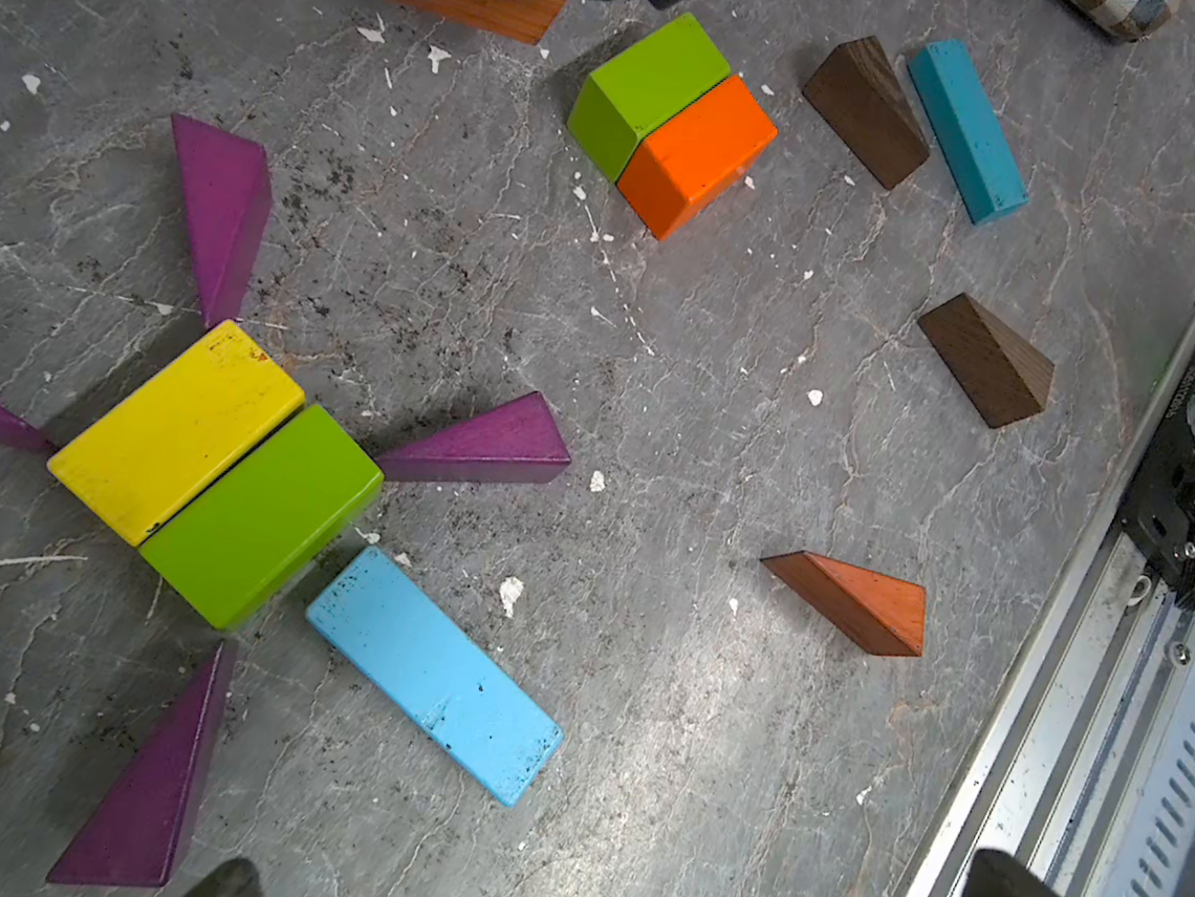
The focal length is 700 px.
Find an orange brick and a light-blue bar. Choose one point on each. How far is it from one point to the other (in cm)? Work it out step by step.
Orange brick: at (702, 151), depth ≈ 27.6 cm
Light-blue bar: at (374, 615), depth ≈ 21.6 cm
Gap in the image plane ≈ 19.5 cm
Depth gap = 27.6 − 21.6 = 6.0 cm
Straight-line distance = √(gap in the image plane² + depth gap²) = √(19.5² + 6.0²) = 20.4 cm
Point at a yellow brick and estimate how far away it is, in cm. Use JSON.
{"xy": [165, 444], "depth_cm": 19.1}
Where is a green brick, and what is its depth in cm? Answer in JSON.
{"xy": [269, 514], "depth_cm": 19.7}
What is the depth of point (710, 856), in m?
0.257
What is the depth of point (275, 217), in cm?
24.1
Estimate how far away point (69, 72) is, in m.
0.225
